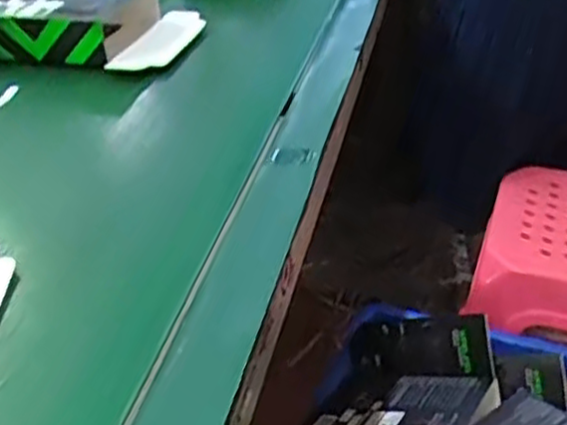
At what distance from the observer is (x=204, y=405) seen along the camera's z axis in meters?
0.44

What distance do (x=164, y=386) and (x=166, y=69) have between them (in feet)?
1.67

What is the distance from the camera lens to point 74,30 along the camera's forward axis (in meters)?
0.84

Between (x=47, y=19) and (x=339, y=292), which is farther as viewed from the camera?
(x=339, y=292)

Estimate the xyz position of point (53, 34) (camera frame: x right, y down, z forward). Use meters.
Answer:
(-0.265, -0.206, 0.854)

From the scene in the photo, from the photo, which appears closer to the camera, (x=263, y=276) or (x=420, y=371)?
(x=263, y=276)

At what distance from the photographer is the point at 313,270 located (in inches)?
70.43

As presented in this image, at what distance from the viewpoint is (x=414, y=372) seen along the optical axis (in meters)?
0.90

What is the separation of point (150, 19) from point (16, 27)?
0.19 metres

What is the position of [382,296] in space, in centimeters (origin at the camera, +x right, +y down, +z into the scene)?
(23.9, 20.3, 177.7)

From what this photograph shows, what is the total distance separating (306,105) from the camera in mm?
741

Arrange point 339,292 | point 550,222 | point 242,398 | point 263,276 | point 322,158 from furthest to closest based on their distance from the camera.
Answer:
1. point 339,292
2. point 550,222
3. point 322,158
4. point 263,276
5. point 242,398

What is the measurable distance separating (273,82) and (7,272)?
0.40 metres

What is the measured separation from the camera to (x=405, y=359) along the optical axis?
0.90 m

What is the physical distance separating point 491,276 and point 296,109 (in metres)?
0.44

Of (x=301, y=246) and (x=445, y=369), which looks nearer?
(x=301, y=246)

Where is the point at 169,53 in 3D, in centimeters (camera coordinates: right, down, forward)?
(-13.6, -19.1, 88.0)

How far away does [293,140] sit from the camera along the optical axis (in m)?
0.69

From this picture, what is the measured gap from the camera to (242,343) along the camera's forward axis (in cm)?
47.7

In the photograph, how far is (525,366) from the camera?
0.85m

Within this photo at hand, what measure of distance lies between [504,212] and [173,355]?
2.432ft

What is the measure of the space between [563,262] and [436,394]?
304 mm

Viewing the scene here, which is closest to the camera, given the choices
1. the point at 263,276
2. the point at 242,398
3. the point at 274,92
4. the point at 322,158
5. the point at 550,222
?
the point at 242,398
